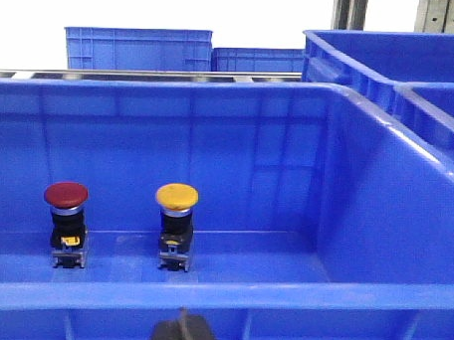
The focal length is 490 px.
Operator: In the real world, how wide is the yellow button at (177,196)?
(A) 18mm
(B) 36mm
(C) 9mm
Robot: B
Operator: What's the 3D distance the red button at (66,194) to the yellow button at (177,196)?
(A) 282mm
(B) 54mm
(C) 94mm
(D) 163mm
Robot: C
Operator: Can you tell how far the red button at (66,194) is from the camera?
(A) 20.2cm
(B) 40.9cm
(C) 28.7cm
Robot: B
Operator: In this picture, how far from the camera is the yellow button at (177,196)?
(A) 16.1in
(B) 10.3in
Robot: A
